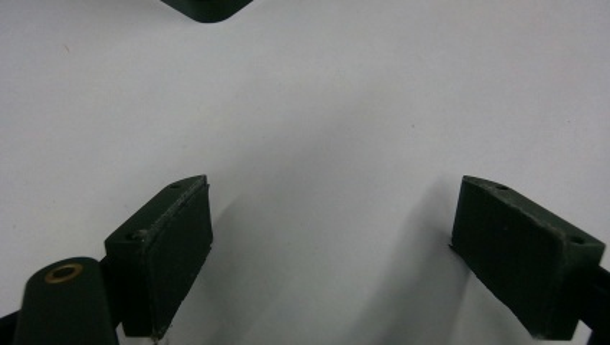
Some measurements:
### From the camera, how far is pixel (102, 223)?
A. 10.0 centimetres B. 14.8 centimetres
A

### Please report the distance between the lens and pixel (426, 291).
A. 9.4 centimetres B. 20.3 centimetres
A

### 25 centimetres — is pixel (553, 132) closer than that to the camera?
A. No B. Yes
B

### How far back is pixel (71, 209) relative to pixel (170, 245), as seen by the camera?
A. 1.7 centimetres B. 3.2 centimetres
B

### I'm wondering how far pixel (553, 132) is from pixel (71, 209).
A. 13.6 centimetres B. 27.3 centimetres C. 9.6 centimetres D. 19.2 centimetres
D

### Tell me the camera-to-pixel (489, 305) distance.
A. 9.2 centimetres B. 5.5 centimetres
A

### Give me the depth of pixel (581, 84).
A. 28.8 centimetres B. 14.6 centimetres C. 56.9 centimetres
B

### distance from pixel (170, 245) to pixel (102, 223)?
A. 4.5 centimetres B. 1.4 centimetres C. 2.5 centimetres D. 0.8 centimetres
A

